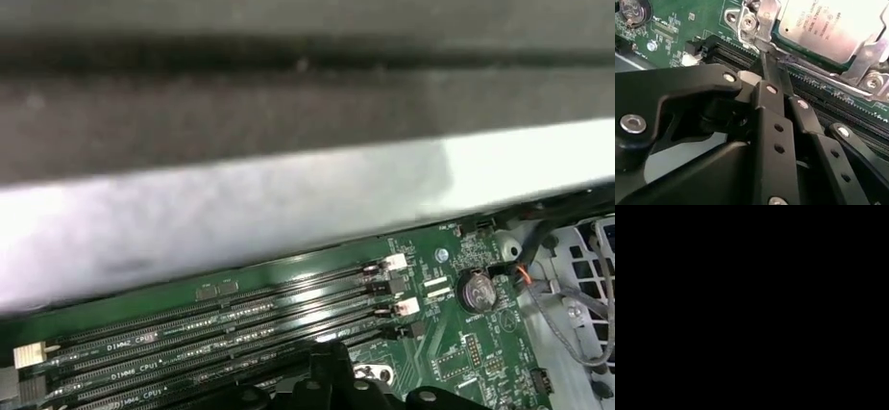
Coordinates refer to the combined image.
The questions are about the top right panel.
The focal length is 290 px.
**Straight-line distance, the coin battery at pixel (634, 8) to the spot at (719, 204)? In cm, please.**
15.3 centimetres

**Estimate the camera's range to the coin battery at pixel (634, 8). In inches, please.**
7.0 inches

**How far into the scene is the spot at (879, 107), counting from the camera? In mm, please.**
151 millimetres

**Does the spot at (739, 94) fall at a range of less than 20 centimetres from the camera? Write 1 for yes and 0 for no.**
1

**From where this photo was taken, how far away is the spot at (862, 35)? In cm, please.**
12.7 centimetres

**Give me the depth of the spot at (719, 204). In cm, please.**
6.8 centimetres

